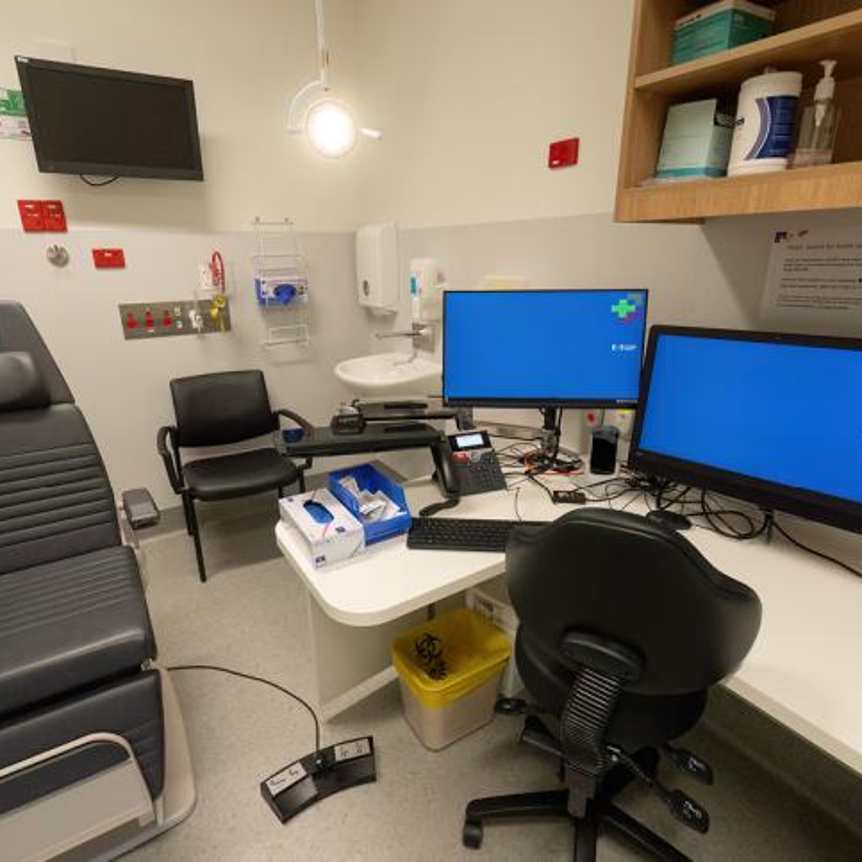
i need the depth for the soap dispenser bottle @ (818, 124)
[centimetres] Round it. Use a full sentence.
The camera sees the soap dispenser bottle @ (818, 124) at a depth of 117 cm.
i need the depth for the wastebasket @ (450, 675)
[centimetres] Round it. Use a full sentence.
The camera sees the wastebasket @ (450, 675) at a depth of 156 cm.
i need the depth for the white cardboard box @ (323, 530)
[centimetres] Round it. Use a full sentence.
The camera sees the white cardboard box @ (323, 530) at a depth of 127 cm.
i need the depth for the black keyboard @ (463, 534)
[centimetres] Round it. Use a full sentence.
The camera sees the black keyboard @ (463, 534) at a depth of 134 cm.
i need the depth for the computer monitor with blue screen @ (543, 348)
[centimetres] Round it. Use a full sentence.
The camera sees the computer monitor with blue screen @ (543, 348) at a depth of 160 cm.
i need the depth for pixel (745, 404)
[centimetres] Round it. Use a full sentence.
The camera sees pixel (745, 404) at a depth of 129 cm.
